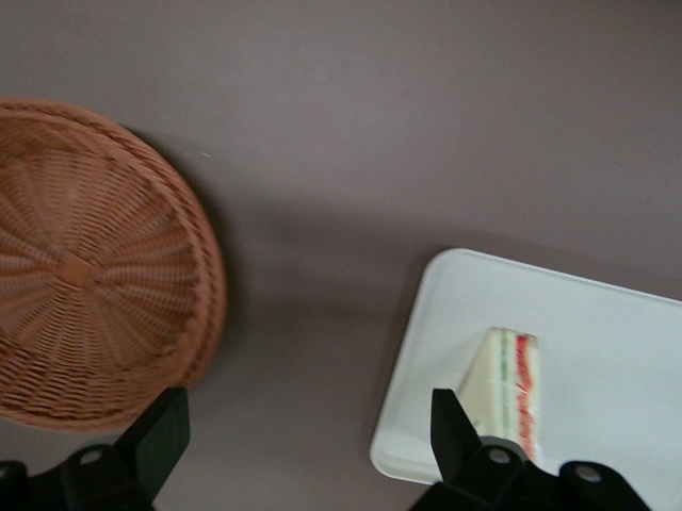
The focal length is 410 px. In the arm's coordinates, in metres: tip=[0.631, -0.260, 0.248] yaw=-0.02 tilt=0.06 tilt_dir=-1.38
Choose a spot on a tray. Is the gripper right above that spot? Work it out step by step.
Tray: at (607, 341)
Spot straight below the gripper: (326, 260)
Error right in the image: about 0.289 m
Error up in the image: about -0.089 m
Image right, in the arm's axes = (cos(yaw), sin(yaw)) = (cos(-0.02), sin(-0.02)) = (1.000, -0.020)
Image up, in the arm's axes = (-sin(yaw), cos(yaw)) = (0.020, 1.000)
Move = error right * image right + error up * image up = 0.289 * (1.000, -0.020) + (-0.089) * (0.020, 1.000) = (0.287, -0.095) m
New position = tip + move = (0.631, -0.260) + (0.287, -0.095) = (0.918, -0.355) m
Distance to move = sqrt(0.287^2 + (-0.095)^2) = 0.302 m
Lined up (within 0.02 m)? 0.302 >= 0.02, so no
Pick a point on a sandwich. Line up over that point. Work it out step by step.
Sandwich: at (506, 383)
Spot straight below the gripper: (326, 260)
Error right in the image: about 0.168 m
Error up in the image: about -0.113 m
Image right, in the arm's axes = (cos(yaw), sin(yaw)) = (cos(-0.02), sin(-0.02)) = (1.000, -0.020)
Image up, in the arm's axes = (-sin(yaw), cos(yaw)) = (0.020, 1.000)
Move = error right * image right + error up * image up = 0.168 * (1.000, -0.020) + (-0.113) * (0.020, 1.000) = (0.166, -0.116) m
New position = tip + move = (0.631, -0.260) + (0.166, -0.116) = (0.797, -0.376) m
Distance to move = sqrt(0.166^2 + (-0.116)^2) = 0.203 m
Lined up before the move (within 0.02 m)? 0.203 >= 0.02, so no
